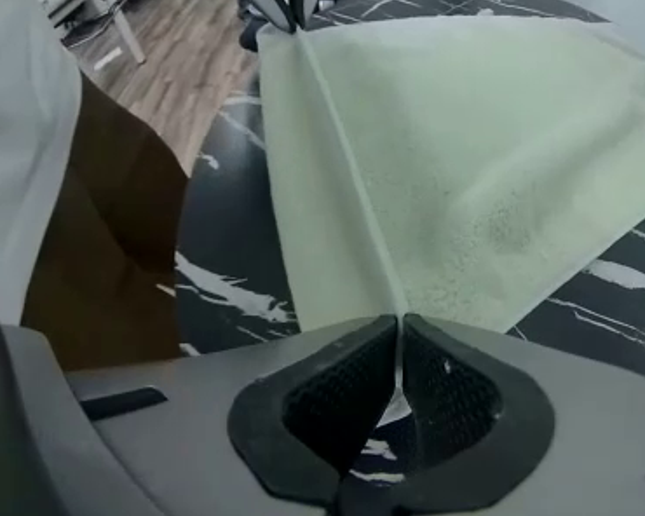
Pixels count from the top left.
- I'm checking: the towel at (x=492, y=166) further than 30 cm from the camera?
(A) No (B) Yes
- (A) No
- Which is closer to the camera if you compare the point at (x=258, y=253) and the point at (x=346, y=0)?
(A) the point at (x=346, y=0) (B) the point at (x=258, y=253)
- (B) the point at (x=258, y=253)
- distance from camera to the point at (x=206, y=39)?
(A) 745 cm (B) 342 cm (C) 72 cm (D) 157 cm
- (D) 157 cm
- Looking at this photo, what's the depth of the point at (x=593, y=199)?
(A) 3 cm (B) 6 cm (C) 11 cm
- (C) 11 cm
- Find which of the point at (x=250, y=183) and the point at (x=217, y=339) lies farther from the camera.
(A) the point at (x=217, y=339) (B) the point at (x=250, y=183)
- (B) the point at (x=250, y=183)
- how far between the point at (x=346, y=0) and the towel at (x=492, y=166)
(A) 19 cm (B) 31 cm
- (B) 31 cm
